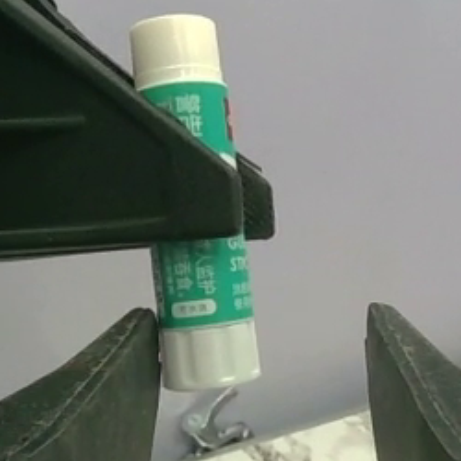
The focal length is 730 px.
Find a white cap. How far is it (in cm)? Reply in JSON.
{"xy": [170, 45], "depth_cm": 14.3}
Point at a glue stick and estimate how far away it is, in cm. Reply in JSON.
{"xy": [200, 275], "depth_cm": 13.9}
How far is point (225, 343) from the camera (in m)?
0.14
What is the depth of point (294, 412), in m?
0.82
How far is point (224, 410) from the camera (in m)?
0.76
